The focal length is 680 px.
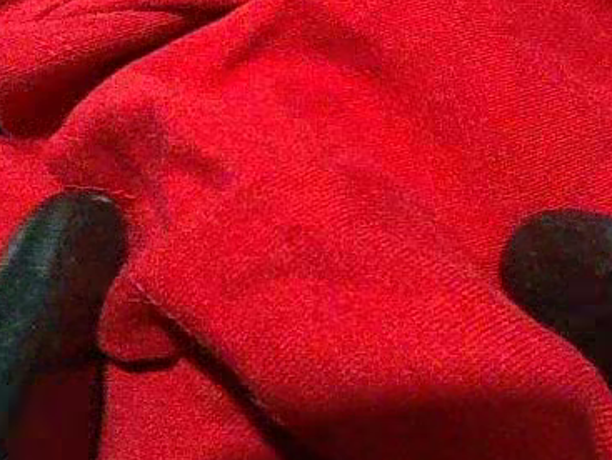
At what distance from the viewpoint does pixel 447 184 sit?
105 millimetres

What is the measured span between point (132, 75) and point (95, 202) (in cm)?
2.3

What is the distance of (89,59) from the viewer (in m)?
0.106

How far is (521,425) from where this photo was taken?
69 mm

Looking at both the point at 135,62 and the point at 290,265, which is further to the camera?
the point at 135,62

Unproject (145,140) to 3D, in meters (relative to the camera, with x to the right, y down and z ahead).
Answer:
(-0.023, -0.013, 0.095)

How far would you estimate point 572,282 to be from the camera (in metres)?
0.085

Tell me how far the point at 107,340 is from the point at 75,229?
1.5 cm

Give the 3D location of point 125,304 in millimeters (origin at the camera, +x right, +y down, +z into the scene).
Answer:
(-22, 9, 83)

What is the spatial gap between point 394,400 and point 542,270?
36mm

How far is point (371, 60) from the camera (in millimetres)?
107

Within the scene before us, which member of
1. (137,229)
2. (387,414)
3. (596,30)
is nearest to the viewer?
(387,414)

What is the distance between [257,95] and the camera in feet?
0.332

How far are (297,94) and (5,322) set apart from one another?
0.182ft

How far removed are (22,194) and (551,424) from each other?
0.269ft

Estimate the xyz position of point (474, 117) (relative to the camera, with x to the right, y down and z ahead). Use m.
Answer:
(0.027, -0.018, 0.108)

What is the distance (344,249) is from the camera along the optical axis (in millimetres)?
76

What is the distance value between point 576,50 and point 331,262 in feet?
0.230

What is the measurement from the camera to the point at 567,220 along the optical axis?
9.2 cm

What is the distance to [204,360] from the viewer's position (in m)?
0.084

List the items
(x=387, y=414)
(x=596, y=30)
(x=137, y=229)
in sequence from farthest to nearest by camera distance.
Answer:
(x=596, y=30) > (x=137, y=229) > (x=387, y=414)

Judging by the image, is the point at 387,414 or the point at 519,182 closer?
the point at 387,414

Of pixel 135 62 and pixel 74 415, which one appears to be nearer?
pixel 74 415
